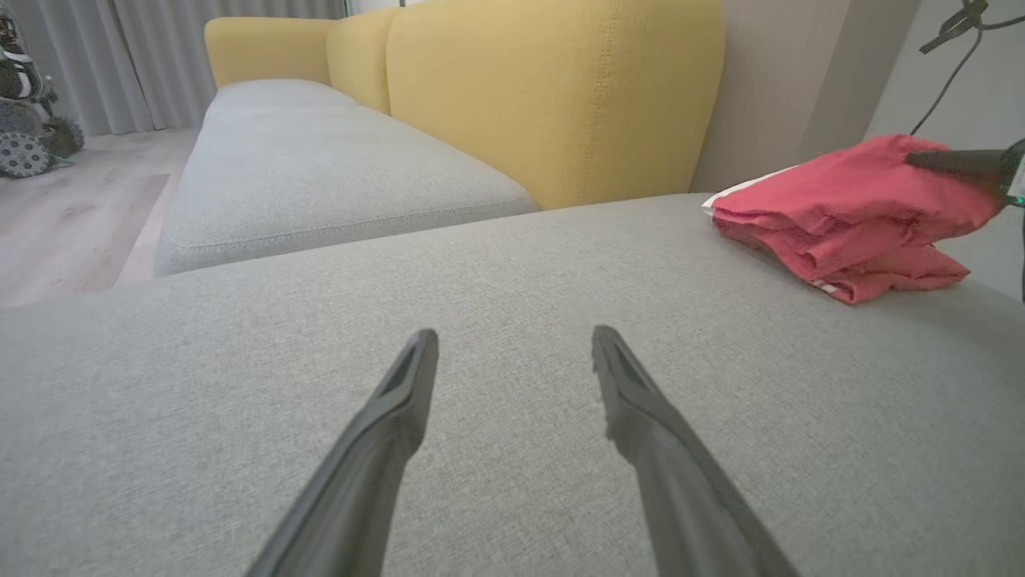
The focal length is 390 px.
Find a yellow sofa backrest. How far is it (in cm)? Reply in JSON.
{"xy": [553, 89], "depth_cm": 64.4}
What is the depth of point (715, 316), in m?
0.287
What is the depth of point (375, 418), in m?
0.075
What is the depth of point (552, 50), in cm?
63.0
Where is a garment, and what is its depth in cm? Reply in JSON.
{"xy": [849, 216], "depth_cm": 29.9}
